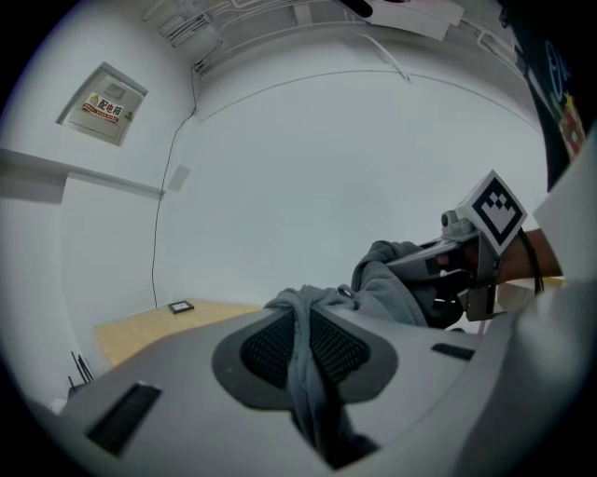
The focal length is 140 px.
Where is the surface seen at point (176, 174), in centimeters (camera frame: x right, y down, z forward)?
(-84.5, -43.2, 74.3)

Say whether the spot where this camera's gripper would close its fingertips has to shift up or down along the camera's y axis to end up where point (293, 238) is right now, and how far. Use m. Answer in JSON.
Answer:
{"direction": "up", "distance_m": 0.047}

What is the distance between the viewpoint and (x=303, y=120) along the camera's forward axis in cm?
64.8

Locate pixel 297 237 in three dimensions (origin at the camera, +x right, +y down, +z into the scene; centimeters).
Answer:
(-0.6, 0.2, 64.1)

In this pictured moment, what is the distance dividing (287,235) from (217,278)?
48.4 cm

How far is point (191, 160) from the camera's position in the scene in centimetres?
81.4

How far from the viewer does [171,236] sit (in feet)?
2.624

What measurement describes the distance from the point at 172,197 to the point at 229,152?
1.874ft

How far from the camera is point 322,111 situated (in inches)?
24.64

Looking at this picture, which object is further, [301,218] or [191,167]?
[191,167]

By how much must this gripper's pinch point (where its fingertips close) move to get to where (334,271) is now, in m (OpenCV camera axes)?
(0.151, 0.102, 0.489)

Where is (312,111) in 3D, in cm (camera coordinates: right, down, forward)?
(7.7, -71.6, 63.8)

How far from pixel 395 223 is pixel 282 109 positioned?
0.903 m

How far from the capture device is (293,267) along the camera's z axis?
0.639 meters

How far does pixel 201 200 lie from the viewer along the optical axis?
0.770 metres

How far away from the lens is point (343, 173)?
603 millimetres

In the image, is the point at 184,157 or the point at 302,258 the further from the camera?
the point at 184,157

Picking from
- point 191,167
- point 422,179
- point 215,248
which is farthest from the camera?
point 191,167

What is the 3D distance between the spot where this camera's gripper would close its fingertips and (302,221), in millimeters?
542

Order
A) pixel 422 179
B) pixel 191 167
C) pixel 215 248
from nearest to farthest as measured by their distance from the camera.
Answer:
1. pixel 422 179
2. pixel 215 248
3. pixel 191 167

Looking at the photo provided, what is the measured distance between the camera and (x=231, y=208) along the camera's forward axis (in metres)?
0.719

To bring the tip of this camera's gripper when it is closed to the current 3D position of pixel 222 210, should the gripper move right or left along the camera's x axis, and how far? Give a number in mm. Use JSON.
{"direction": "left", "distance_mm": 439}

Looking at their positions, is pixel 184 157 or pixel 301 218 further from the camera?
pixel 184 157

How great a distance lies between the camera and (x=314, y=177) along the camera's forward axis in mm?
631

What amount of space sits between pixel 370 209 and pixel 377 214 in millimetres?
38

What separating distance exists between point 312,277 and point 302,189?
1.348 ft

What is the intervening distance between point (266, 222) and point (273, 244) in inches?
4.60
